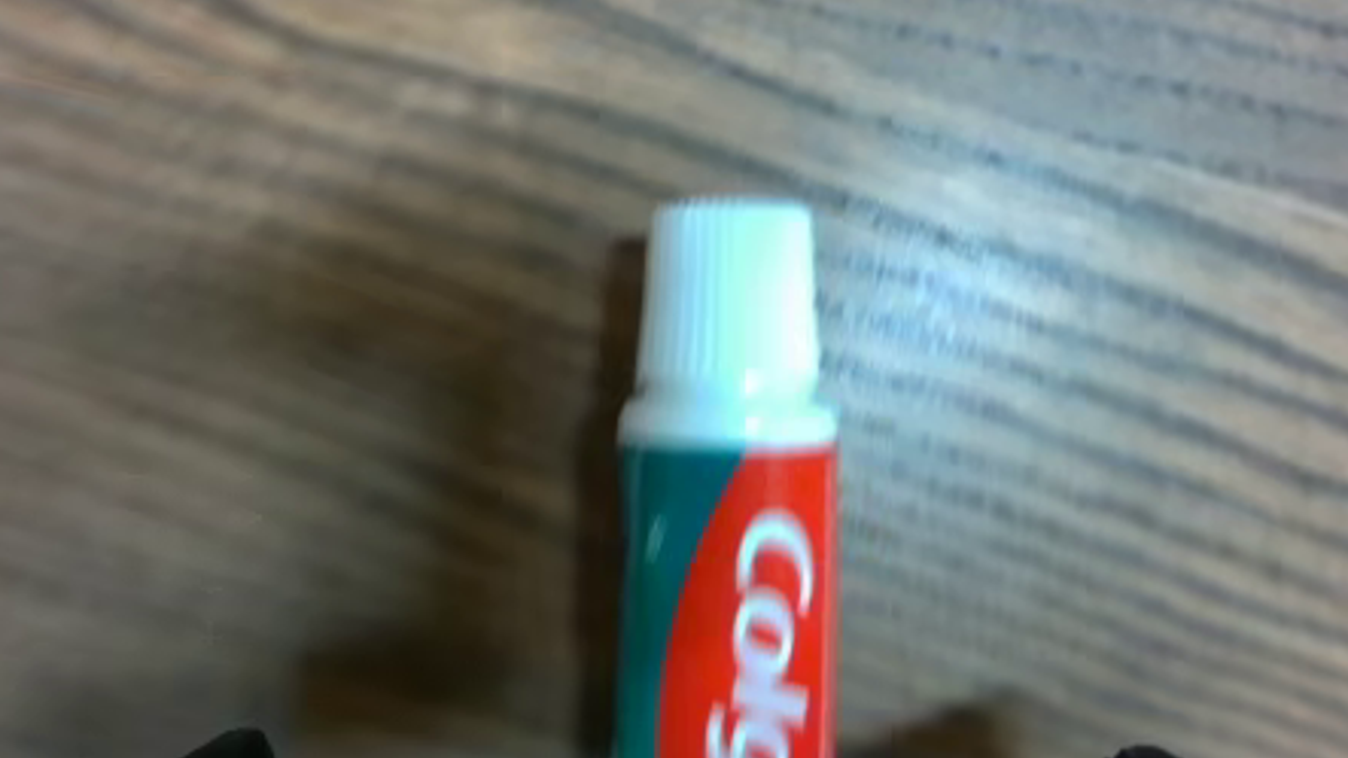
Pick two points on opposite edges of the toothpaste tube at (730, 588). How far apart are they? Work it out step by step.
True size ≈ 1.9 cm
Edge pixels: (628, 587), (832, 589)
Size in the image = √((832 − 628)² + (589 − 587)²) = 204 px
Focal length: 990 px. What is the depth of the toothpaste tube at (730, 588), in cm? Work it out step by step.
Distance = focal length × true size / size in the image = 990 × 1.9 / 204 = 9.2 cm
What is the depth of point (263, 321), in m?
0.107
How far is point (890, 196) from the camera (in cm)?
11.0
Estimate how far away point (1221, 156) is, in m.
0.112
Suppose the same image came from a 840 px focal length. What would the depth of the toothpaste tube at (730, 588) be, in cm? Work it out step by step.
Distance = focal length × true size / size in the image = 840 × 1.9 / 204 = 7.8 cm
